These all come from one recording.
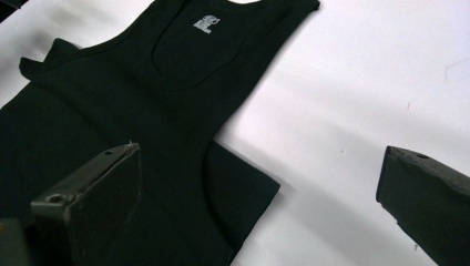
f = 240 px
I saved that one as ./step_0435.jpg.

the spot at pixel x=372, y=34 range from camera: 0.214 m
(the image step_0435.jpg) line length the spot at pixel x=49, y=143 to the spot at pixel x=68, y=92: 0.066 m
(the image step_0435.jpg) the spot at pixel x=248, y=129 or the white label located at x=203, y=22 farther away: the white label located at x=203, y=22
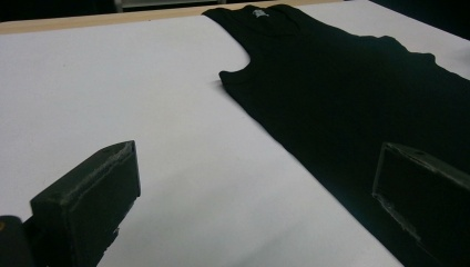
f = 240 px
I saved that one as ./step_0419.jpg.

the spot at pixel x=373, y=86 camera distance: 0.315 m
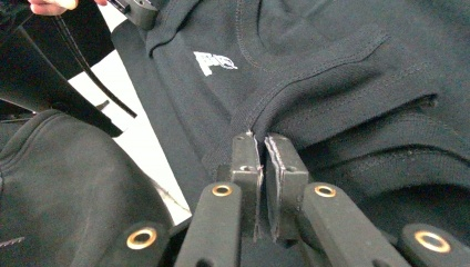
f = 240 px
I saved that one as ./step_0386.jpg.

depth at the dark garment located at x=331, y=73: 0.095 m
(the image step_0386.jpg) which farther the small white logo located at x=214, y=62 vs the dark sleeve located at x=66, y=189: the dark sleeve
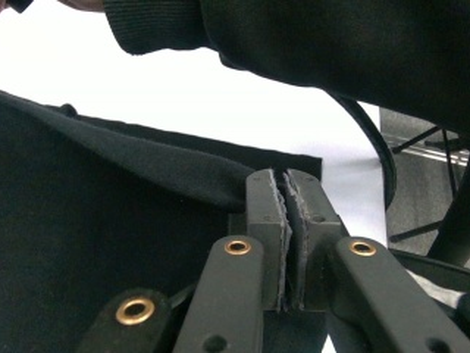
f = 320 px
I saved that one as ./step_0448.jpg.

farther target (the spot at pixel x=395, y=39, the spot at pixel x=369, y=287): the spot at pixel x=395, y=39
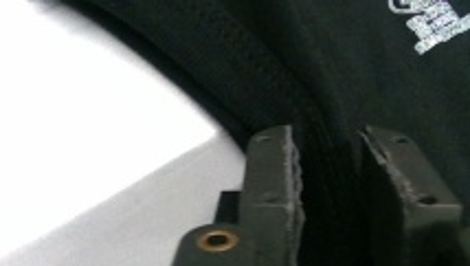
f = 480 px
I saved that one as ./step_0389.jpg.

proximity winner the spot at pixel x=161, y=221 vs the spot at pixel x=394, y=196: the spot at pixel x=394, y=196
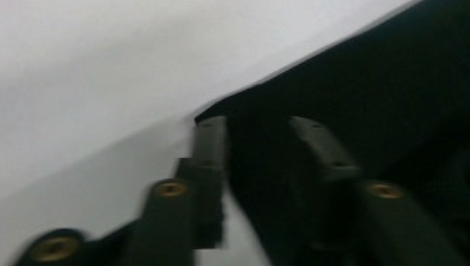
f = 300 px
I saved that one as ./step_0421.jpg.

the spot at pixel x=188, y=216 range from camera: 0.061 m
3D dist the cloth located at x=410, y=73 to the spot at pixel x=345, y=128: 0.063 m
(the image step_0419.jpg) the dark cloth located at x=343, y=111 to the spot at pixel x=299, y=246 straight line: 0.166 m
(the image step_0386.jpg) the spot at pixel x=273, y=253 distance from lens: 0.110 m
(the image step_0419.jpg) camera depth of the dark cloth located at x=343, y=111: 0.266 m
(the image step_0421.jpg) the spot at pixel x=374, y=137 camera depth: 0.147 m
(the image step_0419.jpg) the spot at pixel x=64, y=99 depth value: 0.223 m
